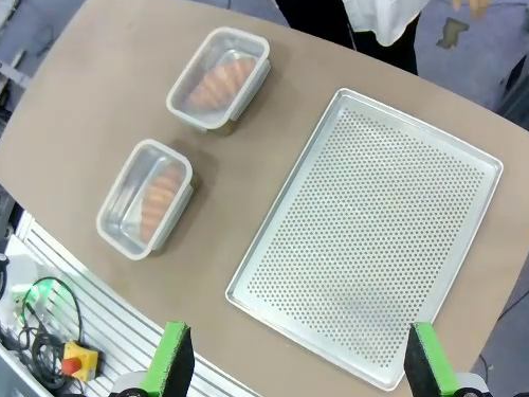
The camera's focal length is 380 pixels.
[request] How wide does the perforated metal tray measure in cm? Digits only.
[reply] 31.0
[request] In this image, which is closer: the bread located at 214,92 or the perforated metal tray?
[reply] perforated metal tray
